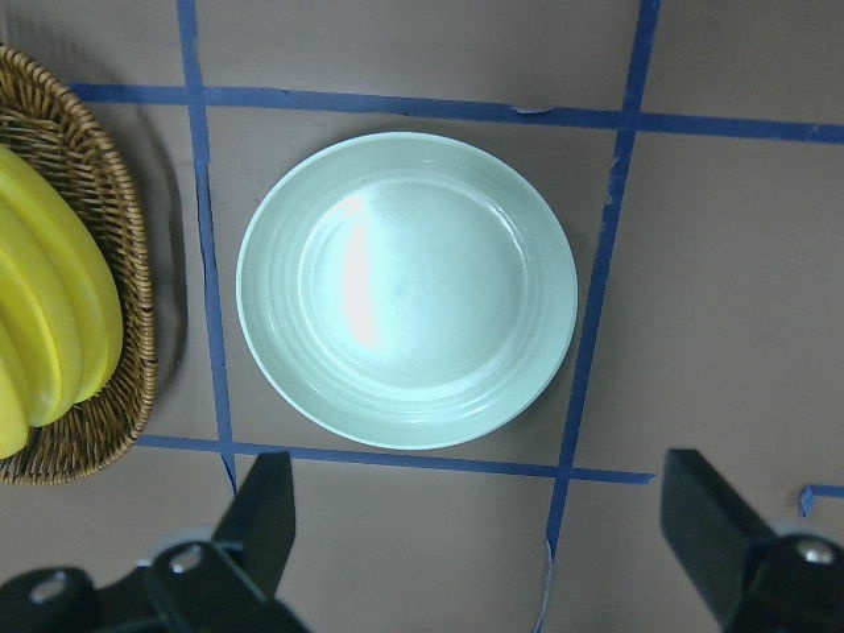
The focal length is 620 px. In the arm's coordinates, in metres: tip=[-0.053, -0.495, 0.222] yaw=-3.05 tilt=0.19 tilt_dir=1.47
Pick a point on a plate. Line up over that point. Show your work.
Plate: at (409, 282)
Spot straight below the gripper: (472, 239)
Offset right in the picture ≈ -0.038 m
Offset up in the picture ≈ -0.027 m
Picture right, in the arm's axes = (cos(yaw), sin(yaw)) = (cos(-3.05), sin(-3.05)) = (-0.996, -0.091)
Picture up, in the arm's axes = (-sin(yaw), cos(yaw)) = (0.091, -0.996)
Move = offset right * picture right + offset up * picture up = -0.038 * (-0.996, -0.091) + (-0.027) * (0.091, -0.996) = (0.035, 0.030) m
Goal = tip + move = (-0.053, -0.495) + (0.035, 0.030) = (-0.018, -0.465) m
Distance to move = sqrt(0.035^2 + 0.030^2) = 0.046 m
Lined up before moving (within 0.02 m)? 0.046 >= 0.02, so no
